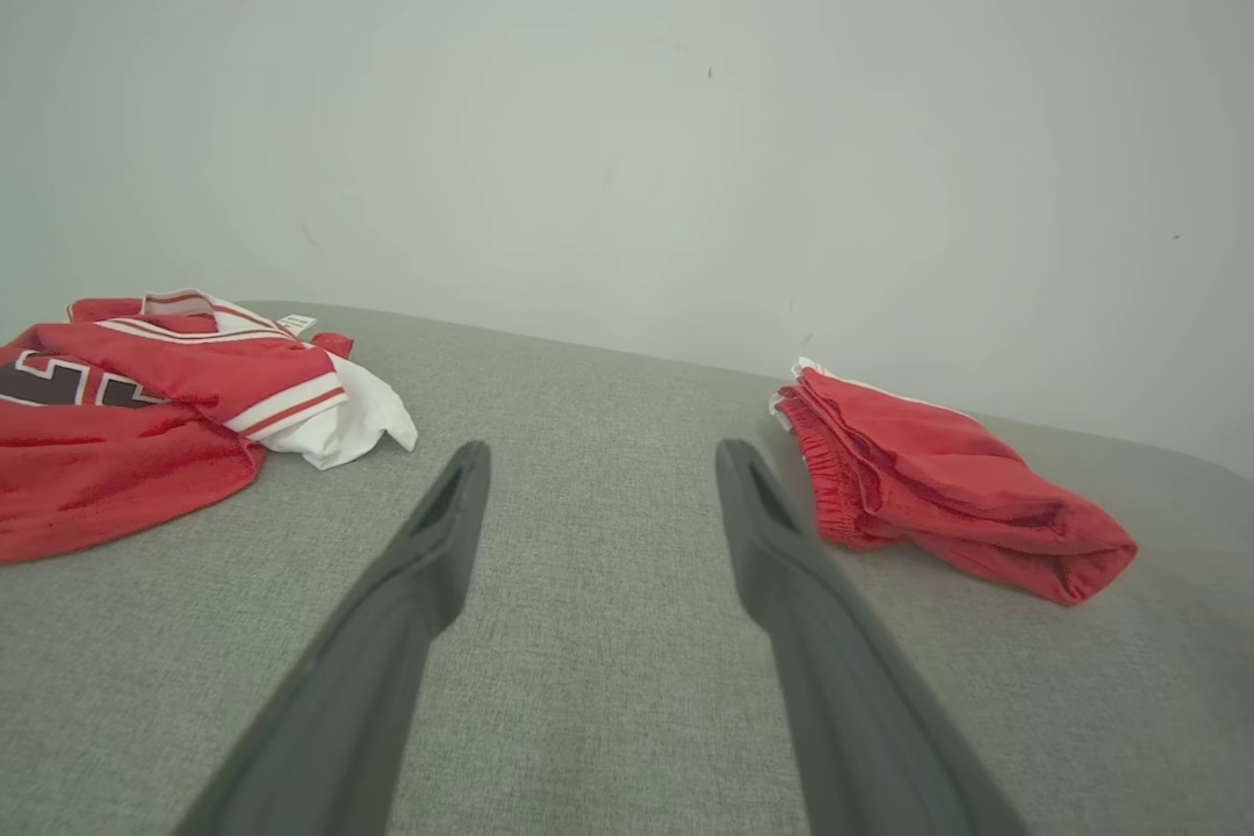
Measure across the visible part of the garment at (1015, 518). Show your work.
True span ≈ 17.0 cm
Endpoints: (801, 444), (1131, 559)
Span in the image = √((1131 − 801)² + (559 − 444)²) = 349 px
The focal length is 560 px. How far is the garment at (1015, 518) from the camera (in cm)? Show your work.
Distance = focal length × true span ÷ span in the image = 560 × 17.0 ÷ 349 = 27.3 cm
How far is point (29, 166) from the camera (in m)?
0.572
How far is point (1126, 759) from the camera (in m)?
0.217
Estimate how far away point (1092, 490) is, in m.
0.405
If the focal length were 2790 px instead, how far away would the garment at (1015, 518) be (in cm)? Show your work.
Distance = focal length × true span ÷ span in the image = 2790 × 17.0 ÷ 349 = 135.9 cm
